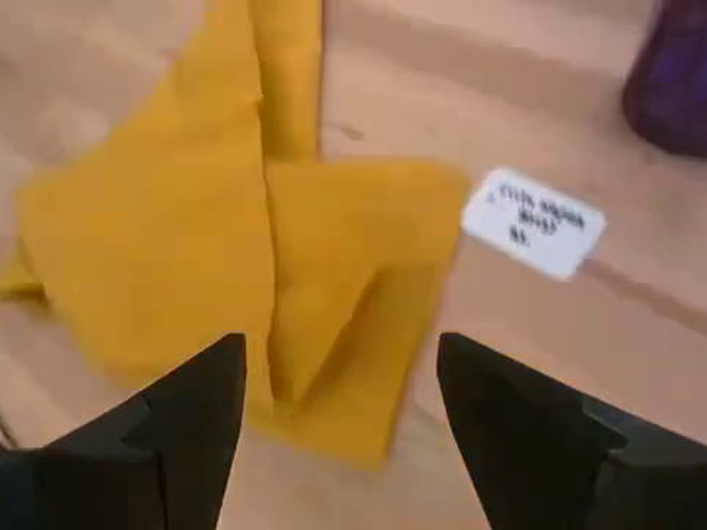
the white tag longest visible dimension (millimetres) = 52
